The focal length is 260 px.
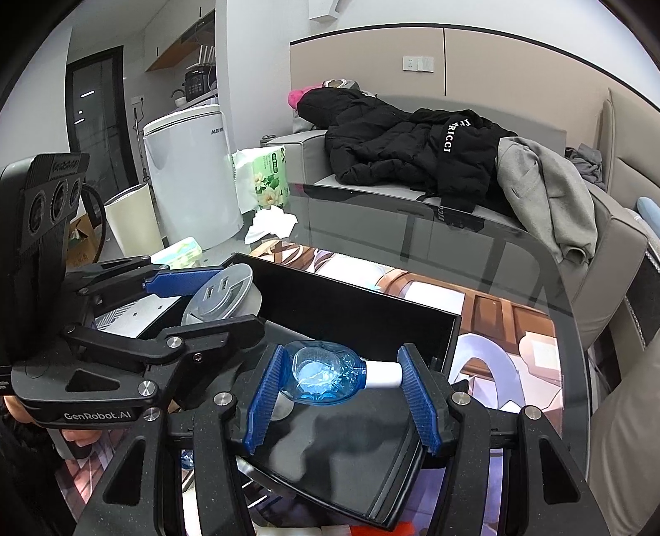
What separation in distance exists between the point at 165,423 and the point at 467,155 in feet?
2.546

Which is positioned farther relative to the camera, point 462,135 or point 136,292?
point 462,135

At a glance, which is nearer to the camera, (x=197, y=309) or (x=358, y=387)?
(x=358, y=387)

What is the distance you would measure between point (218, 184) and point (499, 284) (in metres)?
0.422

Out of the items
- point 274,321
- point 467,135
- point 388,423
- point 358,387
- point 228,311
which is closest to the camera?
point 358,387

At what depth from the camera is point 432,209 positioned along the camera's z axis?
46.1 centimetres

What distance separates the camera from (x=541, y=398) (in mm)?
137

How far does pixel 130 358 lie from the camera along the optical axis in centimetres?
7.9

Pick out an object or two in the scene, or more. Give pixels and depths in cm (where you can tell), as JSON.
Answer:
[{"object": "bottle", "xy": [330, 375], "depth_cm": 10.4}, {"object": "tissue pack", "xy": [269, 177], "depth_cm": 44.0}, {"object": "glass table", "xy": [476, 248]}, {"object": "box", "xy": [355, 306], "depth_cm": 16.8}, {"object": "crumpled tissue", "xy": [269, 227], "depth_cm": 39.0}]

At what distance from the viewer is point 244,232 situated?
410 mm

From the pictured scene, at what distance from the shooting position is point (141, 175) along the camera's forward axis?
2.295m

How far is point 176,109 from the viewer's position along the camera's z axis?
1.488 meters

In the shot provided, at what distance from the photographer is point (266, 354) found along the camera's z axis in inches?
4.11

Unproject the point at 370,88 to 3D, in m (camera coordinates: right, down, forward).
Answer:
(0.216, -1.049, 1.210)

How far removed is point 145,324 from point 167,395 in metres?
0.230

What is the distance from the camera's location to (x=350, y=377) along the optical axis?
0.103m

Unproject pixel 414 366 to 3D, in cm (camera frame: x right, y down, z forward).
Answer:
(3.4, 3.9, 9.3)

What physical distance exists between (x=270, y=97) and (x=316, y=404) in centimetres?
175.7
